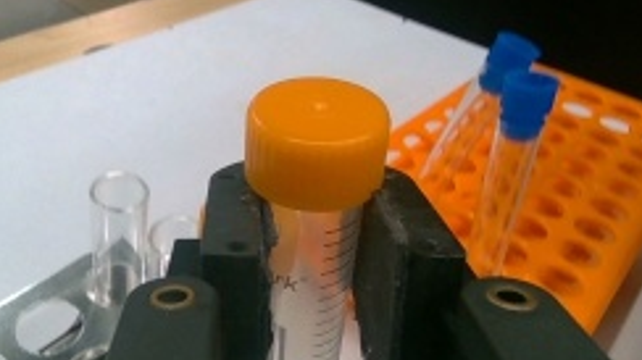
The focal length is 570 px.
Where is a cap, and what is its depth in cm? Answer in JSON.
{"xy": [532, 88], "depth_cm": 17.3}
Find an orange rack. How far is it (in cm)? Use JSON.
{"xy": [601, 182], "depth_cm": 28.1}
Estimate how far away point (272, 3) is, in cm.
56.4
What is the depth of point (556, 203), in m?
0.264
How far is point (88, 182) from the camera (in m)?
0.323
